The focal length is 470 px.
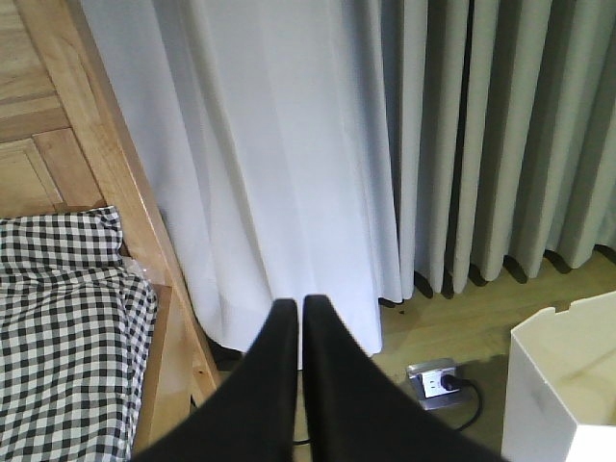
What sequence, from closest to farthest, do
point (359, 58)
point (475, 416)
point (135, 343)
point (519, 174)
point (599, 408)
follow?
point (135, 343)
point (599, 408)
point (359, 58)
point (475, 416)
point (519, 174)

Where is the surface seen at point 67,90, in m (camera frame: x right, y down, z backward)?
(-0.340, -0.176, -0.708)

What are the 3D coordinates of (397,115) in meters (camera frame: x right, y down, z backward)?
(0.217, -0.209, -1.048)

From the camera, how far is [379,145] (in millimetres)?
1047

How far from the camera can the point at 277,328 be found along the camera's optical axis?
0.099 metres

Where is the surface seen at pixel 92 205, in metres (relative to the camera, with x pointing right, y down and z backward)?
(-0.354, -0.008, -0.826)

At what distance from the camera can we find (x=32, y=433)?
22.35 inches

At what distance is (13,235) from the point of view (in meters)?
0.784

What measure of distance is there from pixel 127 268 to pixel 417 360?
75.9 centimetres

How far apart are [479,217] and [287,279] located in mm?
581

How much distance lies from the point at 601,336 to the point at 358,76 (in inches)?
24.32

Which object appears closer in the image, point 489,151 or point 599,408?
point 599,408

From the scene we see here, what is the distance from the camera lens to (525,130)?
1099mm

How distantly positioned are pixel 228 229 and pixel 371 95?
401mm

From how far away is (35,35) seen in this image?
26.10 inches

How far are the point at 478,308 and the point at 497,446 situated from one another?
1.271 feet

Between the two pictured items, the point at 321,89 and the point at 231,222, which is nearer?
the point at 321,89

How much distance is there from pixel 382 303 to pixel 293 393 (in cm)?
134.3

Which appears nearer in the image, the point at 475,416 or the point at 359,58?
the point at 359,58

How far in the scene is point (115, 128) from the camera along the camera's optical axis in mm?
750

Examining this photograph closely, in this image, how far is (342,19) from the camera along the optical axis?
2.700ft

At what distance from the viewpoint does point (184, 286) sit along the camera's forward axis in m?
0.984

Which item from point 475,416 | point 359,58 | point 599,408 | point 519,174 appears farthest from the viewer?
point 519,174
